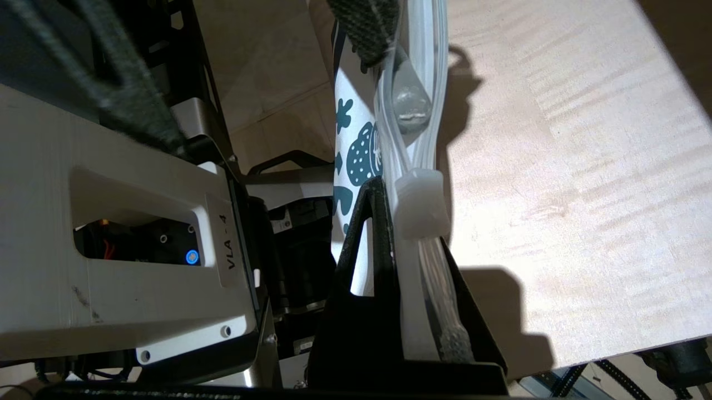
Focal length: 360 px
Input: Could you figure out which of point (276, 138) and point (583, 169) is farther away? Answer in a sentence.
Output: Out of point (276, 138) and point (583, 169), the one further from the camera is point (276, 138).
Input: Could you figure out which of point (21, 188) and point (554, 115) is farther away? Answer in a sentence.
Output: Out of point (21, 188) and point (554, 115), the one further from the camera is point (554, 115).
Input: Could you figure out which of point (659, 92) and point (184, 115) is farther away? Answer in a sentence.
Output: Out of point (659, 92) and point (184, 115), the one further from the camera is point (184, 115).
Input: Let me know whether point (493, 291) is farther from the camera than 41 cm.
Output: no
